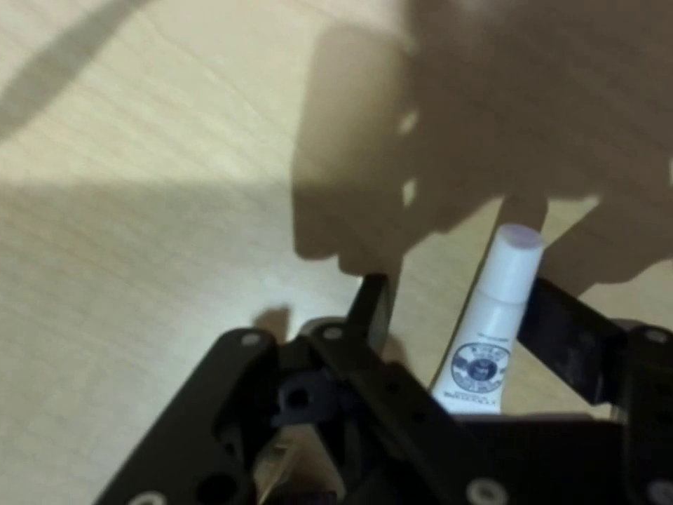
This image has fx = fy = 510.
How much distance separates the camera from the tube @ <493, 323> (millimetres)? 142
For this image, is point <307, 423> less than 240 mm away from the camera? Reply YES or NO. YES.
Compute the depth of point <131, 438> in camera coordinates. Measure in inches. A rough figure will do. 8
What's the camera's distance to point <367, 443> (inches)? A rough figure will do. 4
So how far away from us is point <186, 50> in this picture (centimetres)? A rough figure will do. 14
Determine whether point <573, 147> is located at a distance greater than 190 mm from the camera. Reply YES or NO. NO.
